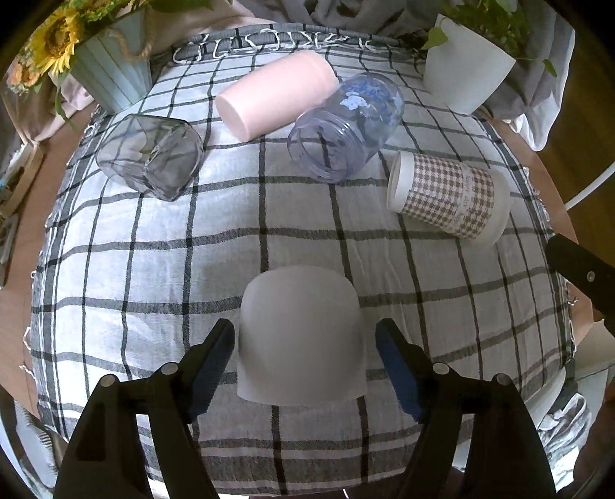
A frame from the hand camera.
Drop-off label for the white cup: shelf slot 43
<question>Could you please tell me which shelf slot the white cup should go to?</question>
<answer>The white cup should go to shelf slot 43.</answer>
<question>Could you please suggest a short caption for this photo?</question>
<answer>Gripper reaching for a white cup</answer>
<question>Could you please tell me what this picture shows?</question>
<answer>A dark two-fingered gripper is positioned around an upside-down white cup on a checked cloth, with several other cups lying on their sides behind it.</answer>
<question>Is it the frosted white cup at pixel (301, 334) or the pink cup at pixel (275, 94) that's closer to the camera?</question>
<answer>the frosted white cup</answer>
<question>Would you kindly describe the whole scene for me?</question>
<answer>A table is covered with a white and dark checked cloth, and a white cup stands upside down between two dark gripper fingers. Behind it, a clear grey cup, a pink cup, a clear bluish cup and a brown-and-white checked cup lie on their sides. Potted plants, including one with sunflowers, sit at the back of the table.</answer>
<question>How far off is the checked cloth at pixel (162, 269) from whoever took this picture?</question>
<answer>~16.1 cm</answer>
